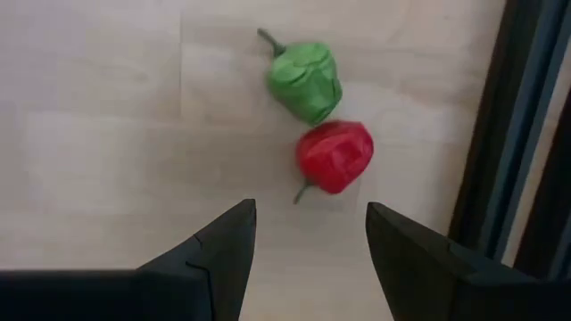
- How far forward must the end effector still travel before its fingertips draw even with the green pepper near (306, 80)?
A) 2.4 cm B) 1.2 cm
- A
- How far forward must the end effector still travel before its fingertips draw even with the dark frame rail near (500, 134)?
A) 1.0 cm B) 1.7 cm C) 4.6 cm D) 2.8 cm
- C
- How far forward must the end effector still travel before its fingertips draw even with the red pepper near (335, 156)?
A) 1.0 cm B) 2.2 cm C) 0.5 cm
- B
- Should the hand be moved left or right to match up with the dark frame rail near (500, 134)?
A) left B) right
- B
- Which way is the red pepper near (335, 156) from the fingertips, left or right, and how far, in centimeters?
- 1.0 cm to the right
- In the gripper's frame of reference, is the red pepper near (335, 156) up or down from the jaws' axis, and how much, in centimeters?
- 1.4 cm up
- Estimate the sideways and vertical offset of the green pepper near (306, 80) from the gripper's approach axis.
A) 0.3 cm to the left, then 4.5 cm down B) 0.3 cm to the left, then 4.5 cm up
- B
